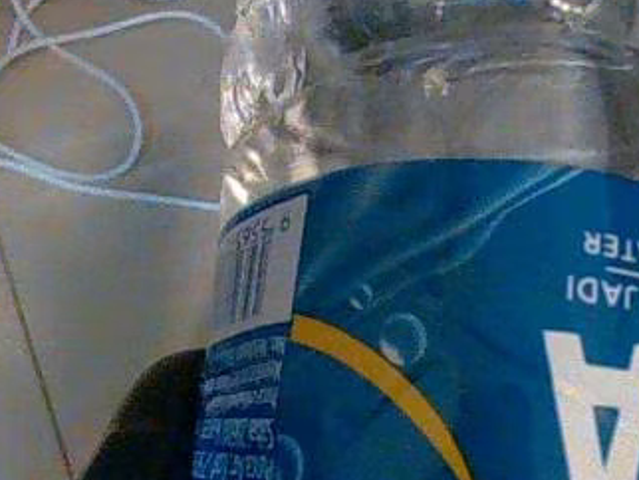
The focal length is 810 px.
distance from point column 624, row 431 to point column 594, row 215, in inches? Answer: 0.7 inches
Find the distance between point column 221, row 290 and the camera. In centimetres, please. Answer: 8.0 centimetres
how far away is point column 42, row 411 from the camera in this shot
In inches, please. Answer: 24.7 inches
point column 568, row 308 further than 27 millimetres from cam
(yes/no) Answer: yes
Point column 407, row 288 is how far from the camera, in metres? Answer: 0.062 metres
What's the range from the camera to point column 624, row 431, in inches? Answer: 2.3 inches
